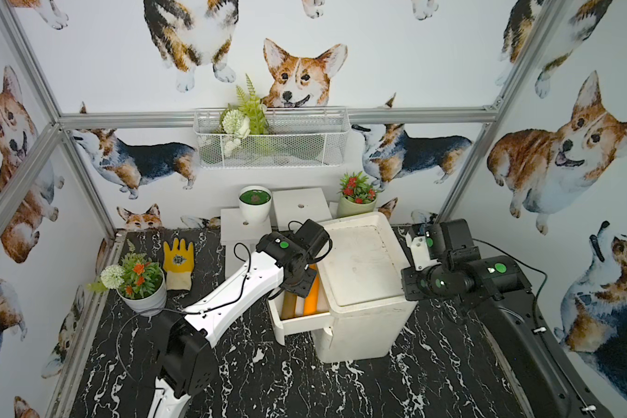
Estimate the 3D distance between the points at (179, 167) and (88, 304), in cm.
52.0
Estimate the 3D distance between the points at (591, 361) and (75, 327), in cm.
128.1
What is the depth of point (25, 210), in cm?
81.5
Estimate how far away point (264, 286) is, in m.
0.58
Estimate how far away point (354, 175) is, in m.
0.93
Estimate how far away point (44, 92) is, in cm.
86.4
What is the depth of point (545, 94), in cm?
82.1
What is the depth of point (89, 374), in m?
0.91
